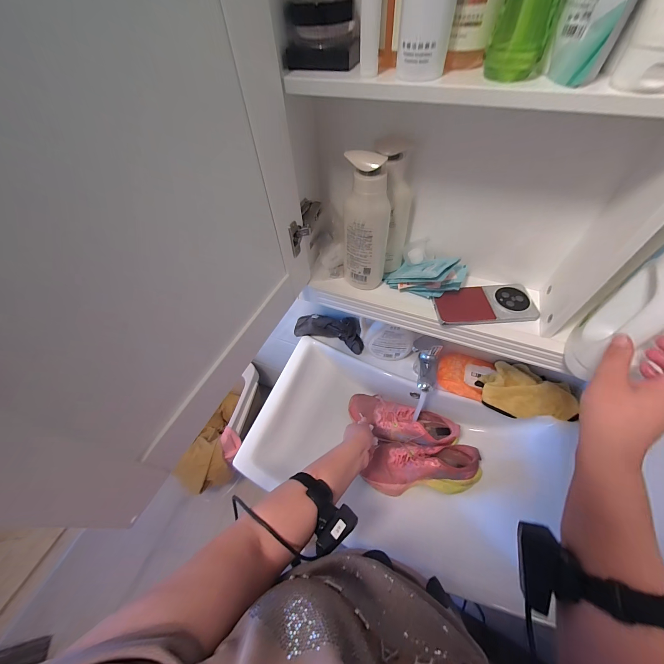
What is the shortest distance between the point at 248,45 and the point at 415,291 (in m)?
0.395

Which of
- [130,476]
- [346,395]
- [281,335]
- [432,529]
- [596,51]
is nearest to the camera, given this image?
[596,51]

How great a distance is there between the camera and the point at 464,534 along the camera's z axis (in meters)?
0.622

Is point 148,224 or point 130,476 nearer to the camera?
point 148,224

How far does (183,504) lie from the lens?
139.0 centimetres

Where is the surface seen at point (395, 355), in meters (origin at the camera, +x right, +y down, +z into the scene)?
(0.174, 0.065, 0.785)

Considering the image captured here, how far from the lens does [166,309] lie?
299 mm

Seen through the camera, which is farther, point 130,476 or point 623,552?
point 130,476

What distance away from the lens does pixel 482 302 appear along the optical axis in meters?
0.494

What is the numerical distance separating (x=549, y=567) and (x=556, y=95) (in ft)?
1.467

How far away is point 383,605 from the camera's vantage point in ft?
0.989

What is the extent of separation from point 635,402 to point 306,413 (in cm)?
67.2

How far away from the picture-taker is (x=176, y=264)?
0.304m

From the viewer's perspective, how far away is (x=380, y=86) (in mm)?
307

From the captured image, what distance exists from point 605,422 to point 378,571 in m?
0.295

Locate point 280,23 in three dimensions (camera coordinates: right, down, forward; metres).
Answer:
(-0.056, -0.336, 0.310)

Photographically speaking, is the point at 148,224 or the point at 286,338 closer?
the point at 148,224

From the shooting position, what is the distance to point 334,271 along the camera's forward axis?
57.0cm

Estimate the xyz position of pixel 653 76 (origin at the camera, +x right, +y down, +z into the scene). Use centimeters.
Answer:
(25.5, -20.3, 22.6)

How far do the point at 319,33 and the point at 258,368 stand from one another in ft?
4.098

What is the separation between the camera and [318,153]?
47.5 centimetres

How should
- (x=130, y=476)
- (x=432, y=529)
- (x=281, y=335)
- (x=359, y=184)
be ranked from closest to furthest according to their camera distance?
(x=130, y=476)
(x=359, y=184)
(x=432, y=529)
(x=281, y=335)

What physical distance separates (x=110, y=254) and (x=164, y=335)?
0.372 feet
